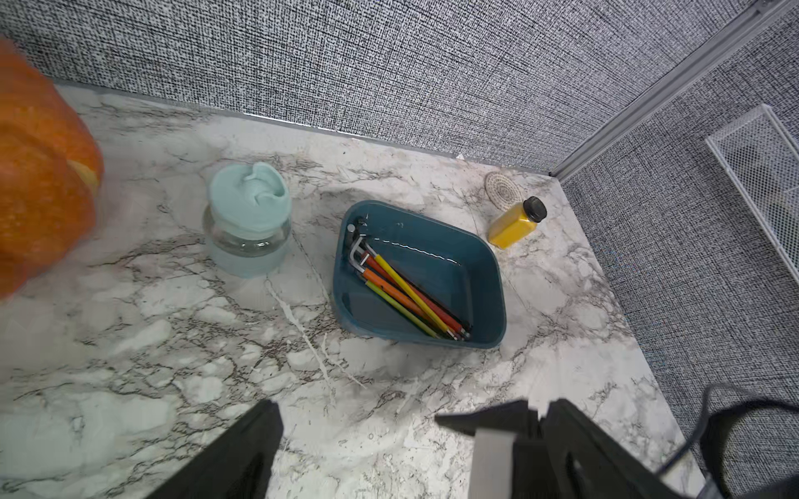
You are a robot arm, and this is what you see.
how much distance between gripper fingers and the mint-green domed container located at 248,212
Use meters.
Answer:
0.217 meters.
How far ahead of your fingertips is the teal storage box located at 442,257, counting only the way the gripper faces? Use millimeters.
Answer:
345 millimeters.
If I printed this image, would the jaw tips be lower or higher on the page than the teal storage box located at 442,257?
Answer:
Lower.
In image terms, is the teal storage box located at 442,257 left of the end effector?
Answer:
Nope.
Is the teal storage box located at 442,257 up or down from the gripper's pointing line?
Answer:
Down.
